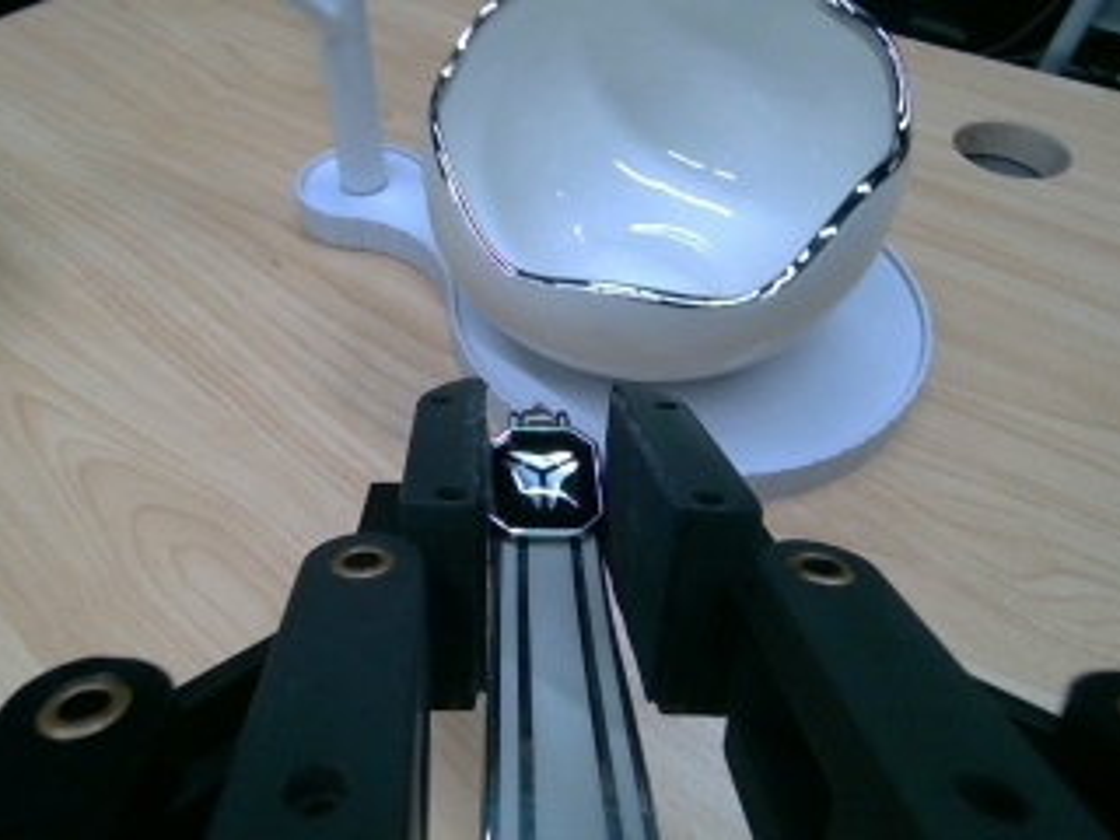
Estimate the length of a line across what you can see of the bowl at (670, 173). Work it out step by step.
Actual size ≈ 12.2 cm
Edges: (428, 190), (901, 190)
Apparent size = 901 - 428 = 473 px
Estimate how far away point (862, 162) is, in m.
0.213
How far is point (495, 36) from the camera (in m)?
0.233
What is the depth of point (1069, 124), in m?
0.363
